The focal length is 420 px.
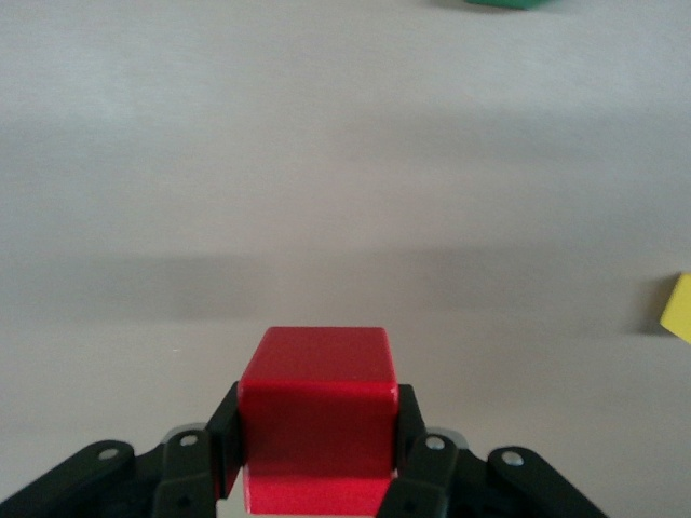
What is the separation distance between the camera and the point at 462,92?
0.283 metres

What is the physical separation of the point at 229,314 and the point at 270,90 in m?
0.171

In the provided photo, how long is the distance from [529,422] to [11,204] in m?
0.460

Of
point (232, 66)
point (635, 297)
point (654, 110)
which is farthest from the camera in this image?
point (635, 297)

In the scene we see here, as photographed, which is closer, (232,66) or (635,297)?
(232,66)

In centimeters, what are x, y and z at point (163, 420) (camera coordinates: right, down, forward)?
(-16.3, 13.8, 36.6)

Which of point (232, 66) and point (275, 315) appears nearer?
point (232, 66)

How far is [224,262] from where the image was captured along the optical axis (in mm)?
318

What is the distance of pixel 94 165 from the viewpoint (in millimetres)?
288

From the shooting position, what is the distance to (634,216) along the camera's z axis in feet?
1.056

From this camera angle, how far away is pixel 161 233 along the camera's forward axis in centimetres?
30.7

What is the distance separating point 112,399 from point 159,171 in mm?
205

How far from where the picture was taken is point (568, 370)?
370 mm

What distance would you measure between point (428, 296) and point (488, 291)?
0.163 feet

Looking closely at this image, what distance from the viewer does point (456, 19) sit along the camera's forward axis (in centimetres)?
26.7

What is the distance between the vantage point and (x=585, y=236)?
1.070ft

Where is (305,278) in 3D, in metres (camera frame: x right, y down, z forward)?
(-0.034, 0.012, 0.326)

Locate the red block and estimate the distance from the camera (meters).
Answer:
(315,414), 0.127 meters
